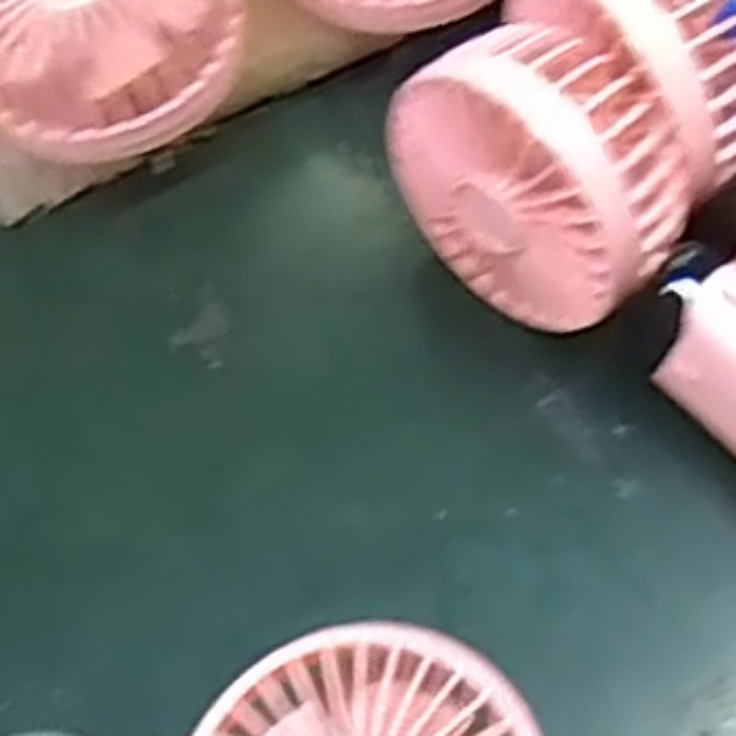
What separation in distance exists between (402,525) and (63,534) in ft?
0.322

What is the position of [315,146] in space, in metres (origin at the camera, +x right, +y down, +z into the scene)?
(-0.018, -0.077, 0.454)

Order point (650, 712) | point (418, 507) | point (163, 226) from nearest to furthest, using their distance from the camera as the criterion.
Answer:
point (650, 712) → point (418, 507) → point (163, 226)

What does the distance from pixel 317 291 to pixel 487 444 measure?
78mm

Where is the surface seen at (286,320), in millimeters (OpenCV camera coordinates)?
(-26, -15, 423)

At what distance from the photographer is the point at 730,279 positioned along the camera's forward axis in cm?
35.3

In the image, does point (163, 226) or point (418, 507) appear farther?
point (163, 226)

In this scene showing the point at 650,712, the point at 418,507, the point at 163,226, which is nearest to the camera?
the point at 650,712

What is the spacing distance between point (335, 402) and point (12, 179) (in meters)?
0.134

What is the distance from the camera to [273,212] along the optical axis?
0.443 meters

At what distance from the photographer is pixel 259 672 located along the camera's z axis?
32.4 cm

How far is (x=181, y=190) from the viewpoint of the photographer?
44.9 cm

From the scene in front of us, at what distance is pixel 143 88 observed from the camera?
1.337ft

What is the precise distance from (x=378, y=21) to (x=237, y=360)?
12.3cm

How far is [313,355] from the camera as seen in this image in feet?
1.365

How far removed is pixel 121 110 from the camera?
1.345ft

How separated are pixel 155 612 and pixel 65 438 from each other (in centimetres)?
6.3

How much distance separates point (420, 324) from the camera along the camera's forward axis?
41.8cm

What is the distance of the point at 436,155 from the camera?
0.384 metres

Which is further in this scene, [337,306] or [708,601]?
[337,306]

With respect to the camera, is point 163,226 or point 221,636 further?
point 163,226

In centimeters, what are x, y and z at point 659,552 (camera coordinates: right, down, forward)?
(8.5, 5.4, 37.5)

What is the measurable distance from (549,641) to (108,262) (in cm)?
19.0
